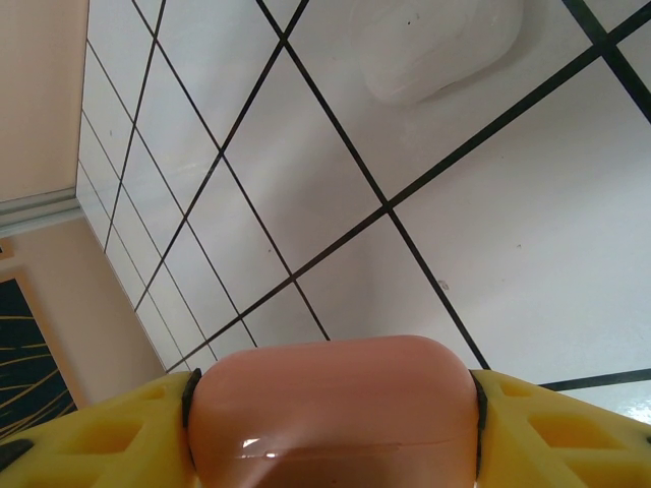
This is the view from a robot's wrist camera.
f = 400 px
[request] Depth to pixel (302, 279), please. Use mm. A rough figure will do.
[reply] 260 mm
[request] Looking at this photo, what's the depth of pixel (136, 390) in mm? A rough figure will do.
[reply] 81 mm
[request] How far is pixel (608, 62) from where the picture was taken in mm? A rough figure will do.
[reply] 116 mm
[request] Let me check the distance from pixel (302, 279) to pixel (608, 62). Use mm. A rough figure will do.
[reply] 189 mm
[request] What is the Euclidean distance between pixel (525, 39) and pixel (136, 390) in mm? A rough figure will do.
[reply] 148 mm
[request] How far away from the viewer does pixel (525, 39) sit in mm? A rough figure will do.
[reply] 128 mm
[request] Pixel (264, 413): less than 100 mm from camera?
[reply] yep
